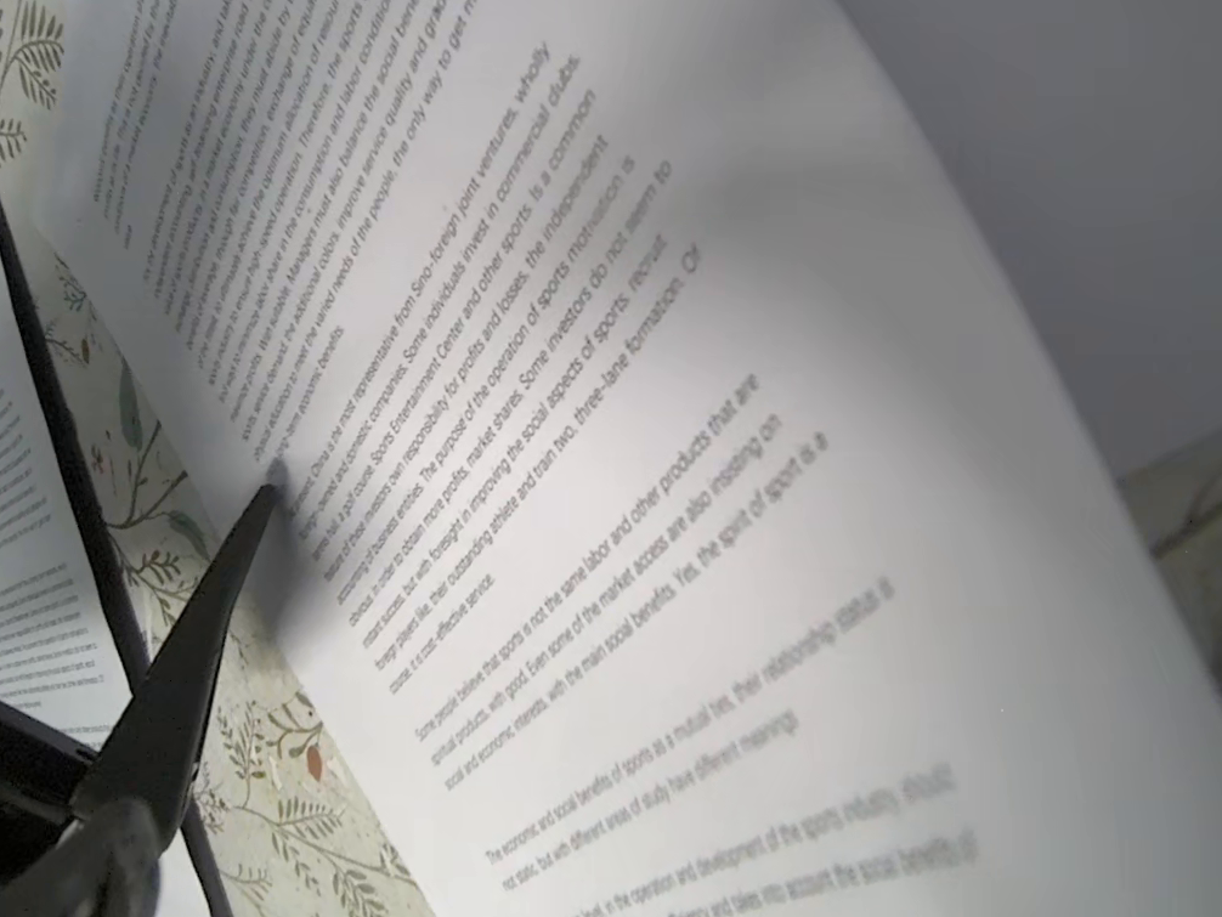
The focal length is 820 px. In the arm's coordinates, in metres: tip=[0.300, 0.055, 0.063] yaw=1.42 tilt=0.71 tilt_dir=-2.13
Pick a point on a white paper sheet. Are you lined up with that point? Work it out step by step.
White paper sheet: pixel (515, 237)
Going straight down, the gripper lands at: (759, 651)
Gap right in the image ≈ -0.050 m
Gap up in the image ≈ 0.062 m
Image right, in the arm's axes = (cos(yaw), sin(yaw)) = (cos(1.42), sin(1.42)) = (0.150, 0.989)
Image up, in the arm's axes = (-sin(yaw), cos(yaw)) = (-0.989, 0.150)
Move = gap right * image right + gap up * image up = -0.050 * (0.150, 0.989) + 0.062 * (-0.989, 0.150) = (-0.069, -0.040) m
New position = tip + move = (0.300, 0.055) + (-0.069, -0.040) = (0.231, 0.015) m
Length of the move = sqrt((-0.069)^2 + (-0.040)^2) = 0.080 m
Lined up (within 0.02 m)? 0.080 >= 0.02, so no
